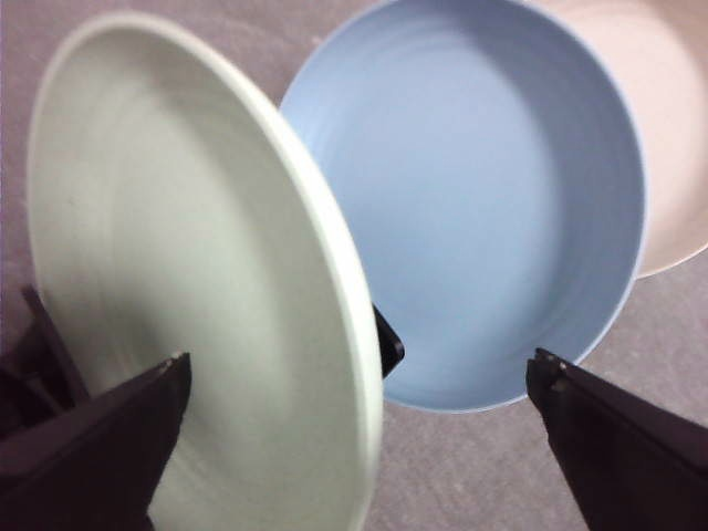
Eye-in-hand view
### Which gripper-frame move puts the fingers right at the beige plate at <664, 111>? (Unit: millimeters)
right 193, up 52, forward 222

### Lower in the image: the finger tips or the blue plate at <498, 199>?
the finger tips

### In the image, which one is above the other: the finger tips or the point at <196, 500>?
the finger tips

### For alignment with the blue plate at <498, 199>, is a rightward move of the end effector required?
yes

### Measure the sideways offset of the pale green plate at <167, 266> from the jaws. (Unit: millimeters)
left 77

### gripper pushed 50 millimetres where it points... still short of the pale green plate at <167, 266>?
yes

